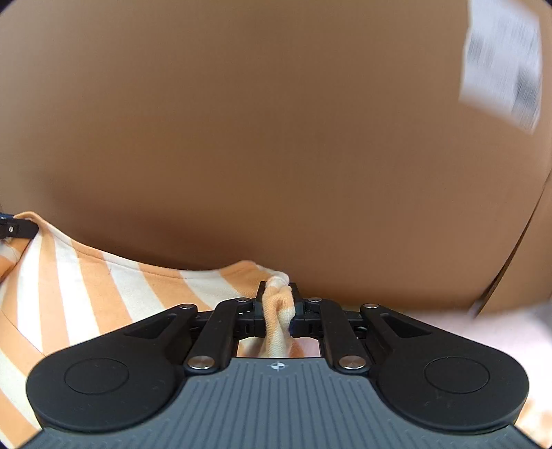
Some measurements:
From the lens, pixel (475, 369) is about 44 mm away.
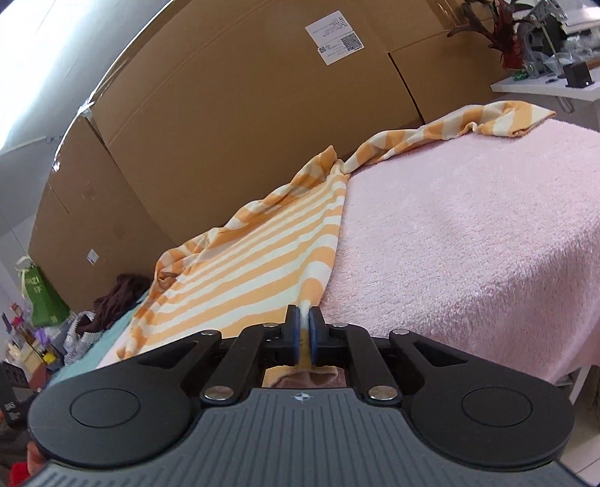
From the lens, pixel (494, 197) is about 166 mm away.
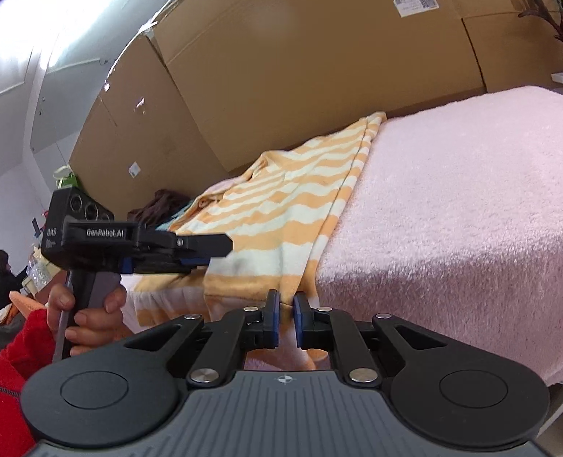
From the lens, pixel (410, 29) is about 353 mm away.
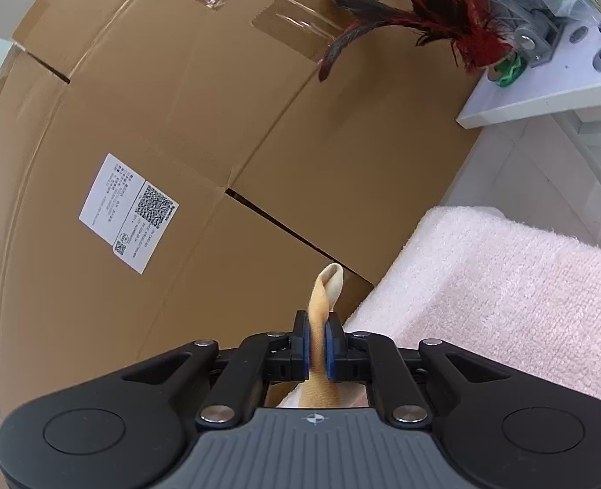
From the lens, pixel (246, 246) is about 287 mm away.
